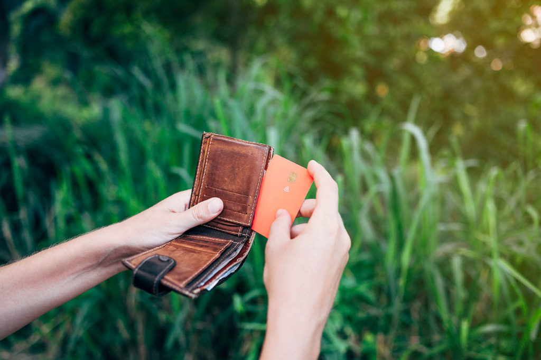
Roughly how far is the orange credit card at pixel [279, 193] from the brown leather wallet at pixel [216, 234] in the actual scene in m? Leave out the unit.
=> 0.084
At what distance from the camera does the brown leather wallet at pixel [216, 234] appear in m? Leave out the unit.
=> 0.403
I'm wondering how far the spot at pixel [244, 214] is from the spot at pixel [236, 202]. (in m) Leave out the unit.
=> 0.016
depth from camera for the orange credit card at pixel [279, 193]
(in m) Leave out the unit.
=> 0.397
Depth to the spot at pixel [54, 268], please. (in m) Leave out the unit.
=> 0.388
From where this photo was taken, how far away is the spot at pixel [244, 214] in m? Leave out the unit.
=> 0.402
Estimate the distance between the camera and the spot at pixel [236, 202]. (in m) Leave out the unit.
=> 0.403
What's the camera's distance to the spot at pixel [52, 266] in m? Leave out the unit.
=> 0.387
